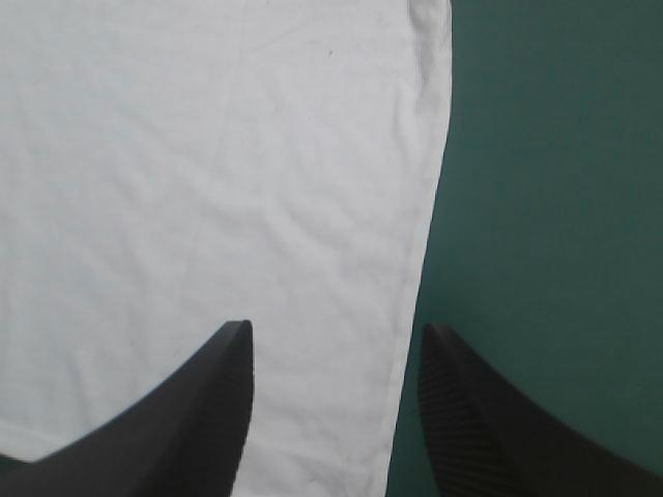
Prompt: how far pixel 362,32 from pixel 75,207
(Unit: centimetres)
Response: About 24.7 cm.

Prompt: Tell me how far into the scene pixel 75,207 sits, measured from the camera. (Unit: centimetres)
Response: About 38.5 cm.

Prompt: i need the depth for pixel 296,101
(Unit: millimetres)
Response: About 364 mm.

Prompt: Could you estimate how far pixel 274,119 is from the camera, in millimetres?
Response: About 366 mm.

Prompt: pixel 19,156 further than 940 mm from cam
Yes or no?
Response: No.

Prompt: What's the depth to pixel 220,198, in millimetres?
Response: About 365 mm.

